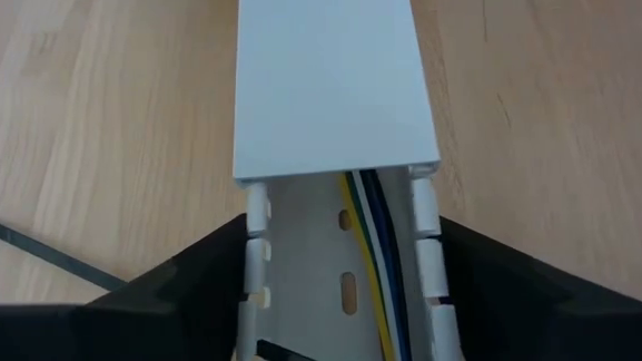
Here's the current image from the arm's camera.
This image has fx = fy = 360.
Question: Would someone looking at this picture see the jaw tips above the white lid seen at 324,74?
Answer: No

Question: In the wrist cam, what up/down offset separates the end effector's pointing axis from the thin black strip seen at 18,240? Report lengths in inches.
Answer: Down 1 in

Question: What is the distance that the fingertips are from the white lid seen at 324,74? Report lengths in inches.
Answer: 2 in

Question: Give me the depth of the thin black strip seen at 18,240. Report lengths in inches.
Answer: 6 in

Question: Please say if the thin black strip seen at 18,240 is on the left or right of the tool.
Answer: Left

